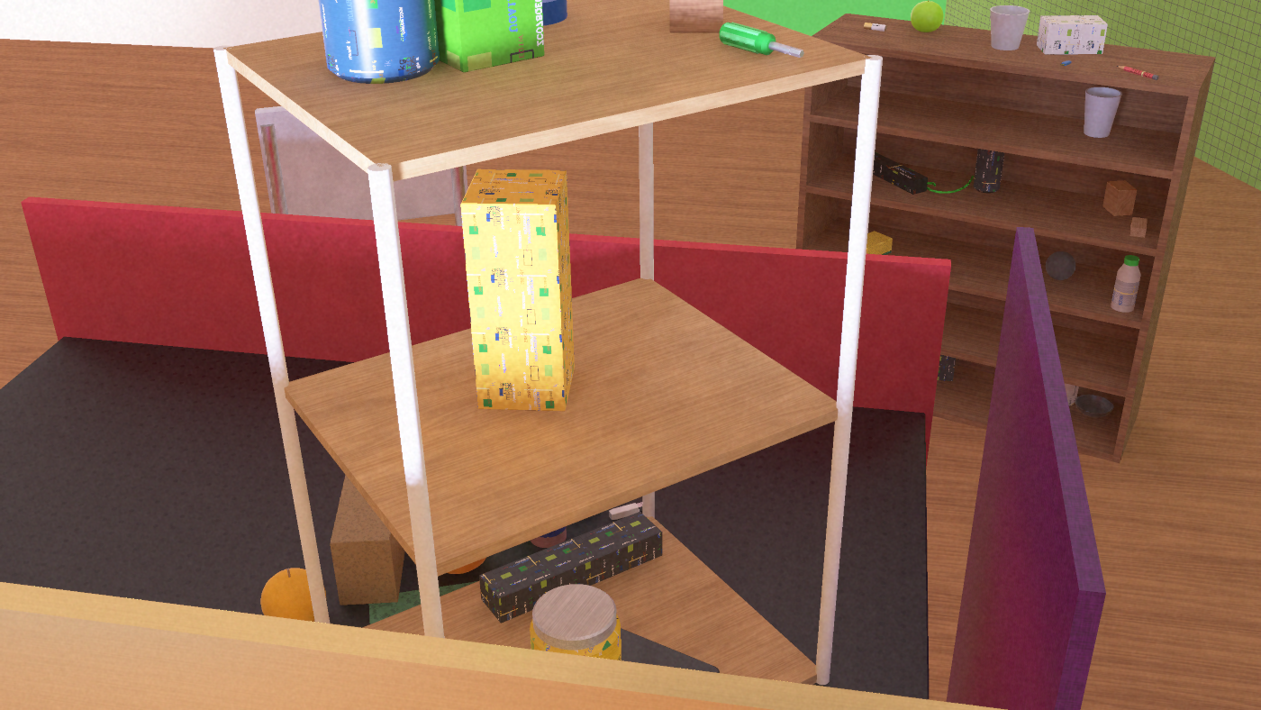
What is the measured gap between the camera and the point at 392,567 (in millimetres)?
1367

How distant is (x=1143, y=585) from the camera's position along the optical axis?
255.9cm

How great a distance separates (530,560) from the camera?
1378 millimetres

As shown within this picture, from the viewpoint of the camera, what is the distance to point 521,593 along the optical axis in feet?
4.396

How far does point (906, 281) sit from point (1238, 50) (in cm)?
335.5

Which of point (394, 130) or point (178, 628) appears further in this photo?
point (394, 130)

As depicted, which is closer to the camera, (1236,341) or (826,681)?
(826,681)

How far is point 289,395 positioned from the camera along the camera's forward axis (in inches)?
45.36

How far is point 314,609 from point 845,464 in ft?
1.836

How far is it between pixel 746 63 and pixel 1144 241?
2.020m

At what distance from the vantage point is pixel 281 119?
2.598 m

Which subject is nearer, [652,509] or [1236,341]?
[652,509]

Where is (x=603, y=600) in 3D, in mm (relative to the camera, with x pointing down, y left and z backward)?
(227, 25, -1171)

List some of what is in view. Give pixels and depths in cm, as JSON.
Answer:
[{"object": "screwdriver", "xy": [754, 40], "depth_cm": 96.9}]

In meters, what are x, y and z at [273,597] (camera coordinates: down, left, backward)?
(0.253, 0.372, -1.322)

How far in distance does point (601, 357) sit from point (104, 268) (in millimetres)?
1001

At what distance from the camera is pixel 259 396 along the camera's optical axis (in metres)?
1.775

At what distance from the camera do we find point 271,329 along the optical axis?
1.131 meters
